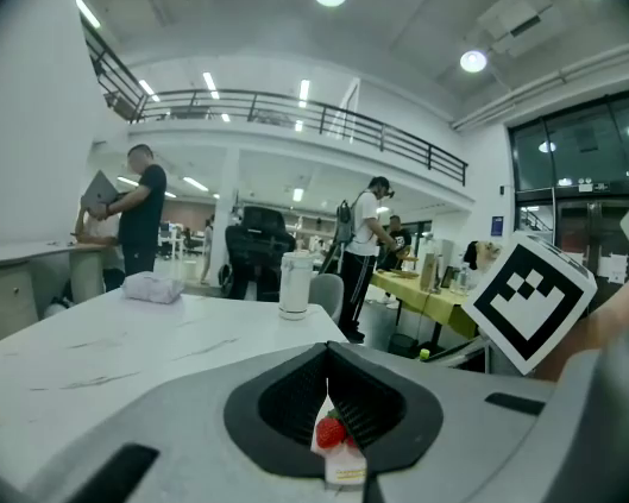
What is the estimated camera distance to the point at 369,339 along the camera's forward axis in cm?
184.8

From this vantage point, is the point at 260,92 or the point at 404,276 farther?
the point at 260,92

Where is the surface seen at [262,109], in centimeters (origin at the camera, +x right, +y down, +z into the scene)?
(-105.3, -281.0, 297.6)

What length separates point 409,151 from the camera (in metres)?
3.549

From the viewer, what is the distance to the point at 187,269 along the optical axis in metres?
3.904

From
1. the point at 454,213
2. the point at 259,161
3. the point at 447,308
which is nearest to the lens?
the point at 447,308

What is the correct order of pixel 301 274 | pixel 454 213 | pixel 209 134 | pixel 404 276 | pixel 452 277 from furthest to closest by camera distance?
pixel 454 213
pixel 209 134
pixel 404 276
pixel 452 277
pixel 301 274

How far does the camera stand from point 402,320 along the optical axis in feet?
7.953

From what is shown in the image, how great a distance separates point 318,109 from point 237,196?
250.7 cm

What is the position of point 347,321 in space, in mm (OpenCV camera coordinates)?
(378, 804, 1949)

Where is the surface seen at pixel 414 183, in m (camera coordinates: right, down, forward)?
(2.138, -1.471, 3.429)

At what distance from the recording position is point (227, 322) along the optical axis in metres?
0.420

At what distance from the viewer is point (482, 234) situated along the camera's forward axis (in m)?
3.442

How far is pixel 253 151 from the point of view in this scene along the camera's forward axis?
289.4cm

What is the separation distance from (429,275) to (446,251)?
13.562 feet

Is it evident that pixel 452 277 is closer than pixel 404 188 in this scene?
Yes

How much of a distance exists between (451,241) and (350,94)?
4.967 metres

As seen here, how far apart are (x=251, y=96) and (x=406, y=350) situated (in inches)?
191.09

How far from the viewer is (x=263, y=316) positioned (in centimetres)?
49.2

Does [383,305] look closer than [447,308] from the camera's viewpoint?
No

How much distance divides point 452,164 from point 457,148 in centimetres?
78.5

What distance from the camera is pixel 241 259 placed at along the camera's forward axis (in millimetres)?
1281

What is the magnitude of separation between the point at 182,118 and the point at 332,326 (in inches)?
188.09
